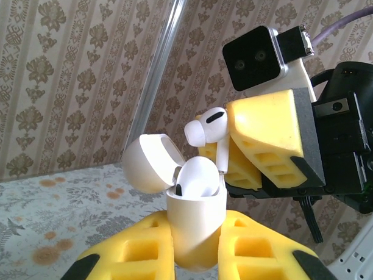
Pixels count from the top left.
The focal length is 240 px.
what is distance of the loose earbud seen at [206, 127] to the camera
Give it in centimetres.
10.9 cm, roughly.
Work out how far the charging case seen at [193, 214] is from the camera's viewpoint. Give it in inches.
The charging case seen at [193, 214] sits about 3.0 in away.
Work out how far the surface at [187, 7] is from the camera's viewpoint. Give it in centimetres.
It's roughly 90.1 cm from the lens.
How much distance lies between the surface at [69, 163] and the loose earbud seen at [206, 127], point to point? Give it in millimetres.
Somewhere around 810 mm.
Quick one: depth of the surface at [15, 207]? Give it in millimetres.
Maybe 540 mm.
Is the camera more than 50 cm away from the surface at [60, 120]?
yes
